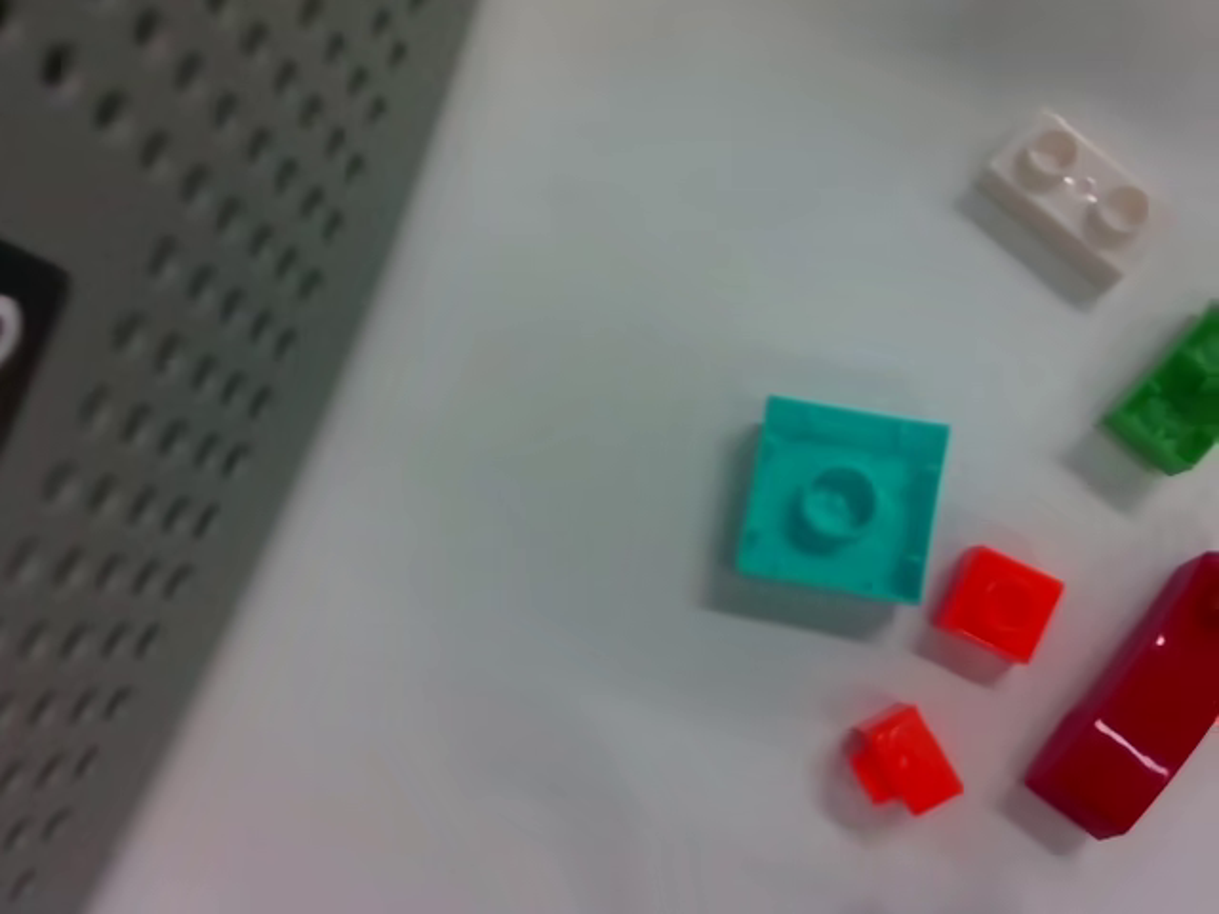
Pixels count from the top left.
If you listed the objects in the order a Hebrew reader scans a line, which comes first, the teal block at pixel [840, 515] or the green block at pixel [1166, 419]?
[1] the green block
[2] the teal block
1
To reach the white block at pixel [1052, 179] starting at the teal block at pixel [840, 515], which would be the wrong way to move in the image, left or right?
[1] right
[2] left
2
